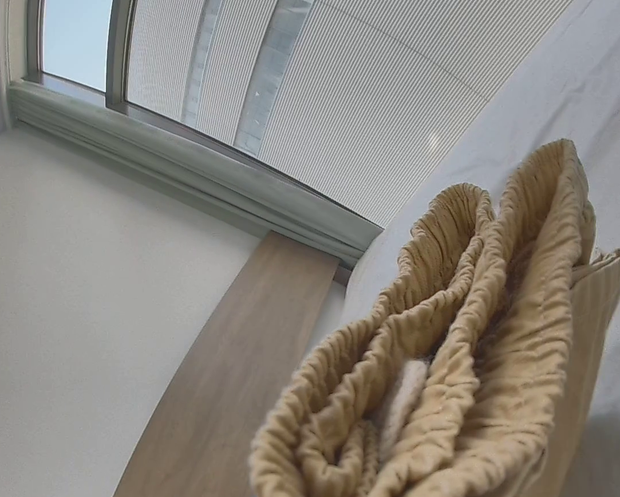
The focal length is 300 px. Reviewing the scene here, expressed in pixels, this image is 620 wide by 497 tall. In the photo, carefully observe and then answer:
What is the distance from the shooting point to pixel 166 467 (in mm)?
722

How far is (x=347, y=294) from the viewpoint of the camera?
1.32 metres

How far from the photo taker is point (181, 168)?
1.42m

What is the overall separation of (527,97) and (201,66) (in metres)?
1.32

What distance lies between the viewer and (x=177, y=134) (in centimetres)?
146.7

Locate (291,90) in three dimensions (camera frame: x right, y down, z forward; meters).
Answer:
(-0.090, -0.663, 1.226)

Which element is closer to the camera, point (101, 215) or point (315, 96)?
point (315, 96)

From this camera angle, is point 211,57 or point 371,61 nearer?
point 371,61

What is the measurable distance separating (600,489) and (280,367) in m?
1.05

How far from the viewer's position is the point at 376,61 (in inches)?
40.72

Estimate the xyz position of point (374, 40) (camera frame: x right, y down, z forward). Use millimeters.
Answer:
(207, -773, 994)

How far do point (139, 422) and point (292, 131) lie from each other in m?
1.27

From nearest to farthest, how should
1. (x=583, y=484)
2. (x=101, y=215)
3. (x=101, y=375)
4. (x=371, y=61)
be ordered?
(x=583, y=484) < (x=101, y=375) < (x=371, y=61) < (x=101, y=215)

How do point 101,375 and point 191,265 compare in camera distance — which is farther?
point 191,265

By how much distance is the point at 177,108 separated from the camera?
147.9 cm

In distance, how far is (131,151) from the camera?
143.1 centimetres

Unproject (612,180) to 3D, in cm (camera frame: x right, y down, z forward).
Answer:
(33.7, -9.9, 23.7)

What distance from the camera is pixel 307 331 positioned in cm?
119.8

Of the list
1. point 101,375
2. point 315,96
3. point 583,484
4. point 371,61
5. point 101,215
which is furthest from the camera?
point 101,215

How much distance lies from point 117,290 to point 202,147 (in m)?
0.73

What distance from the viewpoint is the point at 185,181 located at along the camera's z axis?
1453 millimetres

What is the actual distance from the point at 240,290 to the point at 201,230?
1.453 ft

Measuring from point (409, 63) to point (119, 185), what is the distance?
1.51 metres
